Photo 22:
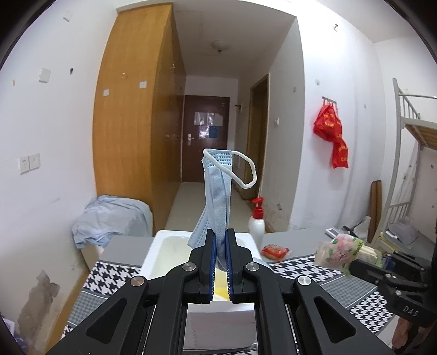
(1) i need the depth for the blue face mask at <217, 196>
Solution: 119 mm.
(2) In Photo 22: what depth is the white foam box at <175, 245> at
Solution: 299 mm.
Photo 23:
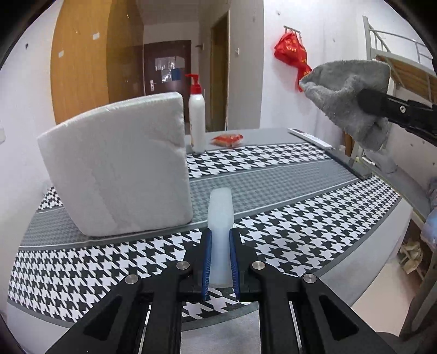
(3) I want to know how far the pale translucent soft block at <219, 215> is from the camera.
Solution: 145 mm.
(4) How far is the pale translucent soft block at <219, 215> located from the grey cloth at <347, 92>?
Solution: 149 mm.
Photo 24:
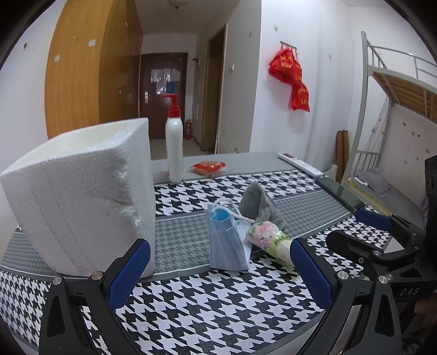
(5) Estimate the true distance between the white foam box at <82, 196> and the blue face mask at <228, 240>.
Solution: 142 mm.
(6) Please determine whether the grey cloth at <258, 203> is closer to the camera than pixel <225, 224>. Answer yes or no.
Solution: No.
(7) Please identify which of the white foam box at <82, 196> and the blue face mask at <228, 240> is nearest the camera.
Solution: The white foam box.
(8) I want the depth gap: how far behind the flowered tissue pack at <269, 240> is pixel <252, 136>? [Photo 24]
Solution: 1202 mm.
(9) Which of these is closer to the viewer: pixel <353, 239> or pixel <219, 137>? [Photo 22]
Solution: Pixel <353, 239>.
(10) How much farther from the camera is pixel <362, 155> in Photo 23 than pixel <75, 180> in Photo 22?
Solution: 184 mm.
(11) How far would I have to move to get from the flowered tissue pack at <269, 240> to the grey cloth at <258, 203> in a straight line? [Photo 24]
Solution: 62 mm.
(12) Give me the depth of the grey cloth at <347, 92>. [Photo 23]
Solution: 83 mm.
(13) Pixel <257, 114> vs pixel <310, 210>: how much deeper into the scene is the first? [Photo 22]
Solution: 1077 mm.
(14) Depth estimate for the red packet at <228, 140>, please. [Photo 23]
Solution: 441 mm.
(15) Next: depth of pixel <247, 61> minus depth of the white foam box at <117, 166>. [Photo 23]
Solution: 1149 mm.
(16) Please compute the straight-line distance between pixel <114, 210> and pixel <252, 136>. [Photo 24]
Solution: 1418 mm.
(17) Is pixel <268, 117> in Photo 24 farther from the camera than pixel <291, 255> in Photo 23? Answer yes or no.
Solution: Yes.
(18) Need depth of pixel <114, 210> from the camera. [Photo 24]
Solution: 118 mm.
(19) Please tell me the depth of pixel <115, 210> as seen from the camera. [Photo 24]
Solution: 118 mm.
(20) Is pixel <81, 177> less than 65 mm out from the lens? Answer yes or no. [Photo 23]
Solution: No.
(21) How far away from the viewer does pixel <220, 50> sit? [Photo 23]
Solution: 2013 mm.
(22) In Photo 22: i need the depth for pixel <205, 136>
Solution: 3699 mm.
